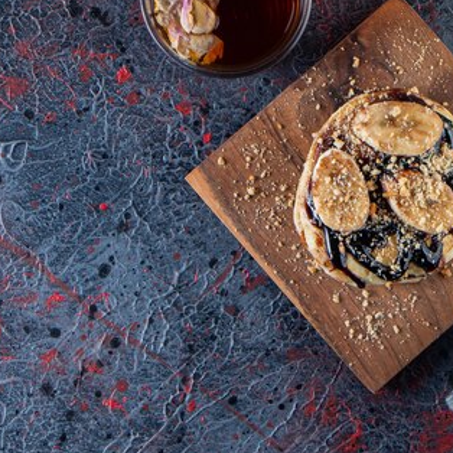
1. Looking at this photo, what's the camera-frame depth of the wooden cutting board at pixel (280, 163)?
About 66.2 cm.
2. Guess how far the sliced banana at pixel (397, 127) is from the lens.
Somewhere near 62.7 cm.
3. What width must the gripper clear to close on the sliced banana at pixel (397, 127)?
The sliced banana at pixel (397, 127): about 2.7 cm.
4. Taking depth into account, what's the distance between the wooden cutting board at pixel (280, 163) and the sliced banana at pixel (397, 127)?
Somewhere around 7.4 cm.
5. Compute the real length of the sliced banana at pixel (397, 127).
Somewhere around 4.6 cm.
